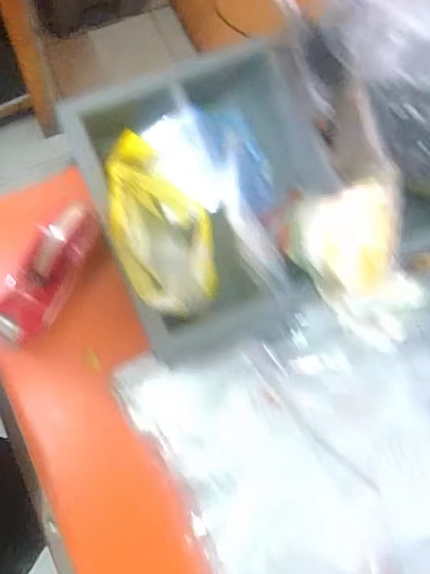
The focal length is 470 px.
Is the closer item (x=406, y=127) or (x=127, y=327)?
(x=406, y=127)

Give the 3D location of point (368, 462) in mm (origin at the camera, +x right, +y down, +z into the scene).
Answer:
(133, 160, 522)

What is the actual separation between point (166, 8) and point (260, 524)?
4.813ft

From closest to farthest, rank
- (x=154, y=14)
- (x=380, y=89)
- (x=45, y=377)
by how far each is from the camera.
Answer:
(x=380, y=89), (x=45, y=377), (x=154, y=14)

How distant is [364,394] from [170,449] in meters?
0.200

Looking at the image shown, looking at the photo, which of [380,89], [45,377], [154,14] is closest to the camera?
[380,89]

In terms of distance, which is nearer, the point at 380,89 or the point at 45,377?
the point at 380,89

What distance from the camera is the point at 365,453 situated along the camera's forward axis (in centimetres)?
52.3

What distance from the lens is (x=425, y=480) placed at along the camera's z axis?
1.737 feet

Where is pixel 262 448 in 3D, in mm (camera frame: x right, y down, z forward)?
(35, 152, 511)

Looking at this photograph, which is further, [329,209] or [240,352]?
[240,352]

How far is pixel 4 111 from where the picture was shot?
1.156 meters

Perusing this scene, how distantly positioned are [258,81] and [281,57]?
3.1 centimetres

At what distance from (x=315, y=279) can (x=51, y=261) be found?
248 millimetres

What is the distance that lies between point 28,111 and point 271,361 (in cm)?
105.8

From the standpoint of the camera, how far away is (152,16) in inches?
55.96

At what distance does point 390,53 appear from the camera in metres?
0.377

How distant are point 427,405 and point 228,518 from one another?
0.217 meters

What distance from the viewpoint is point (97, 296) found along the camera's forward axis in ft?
1.618

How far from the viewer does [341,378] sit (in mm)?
518

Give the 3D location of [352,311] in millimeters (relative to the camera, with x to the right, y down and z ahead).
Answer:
(98, 13, 403)

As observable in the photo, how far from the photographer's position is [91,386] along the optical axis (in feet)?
1.668

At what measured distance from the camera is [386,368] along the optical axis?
50.8 cm
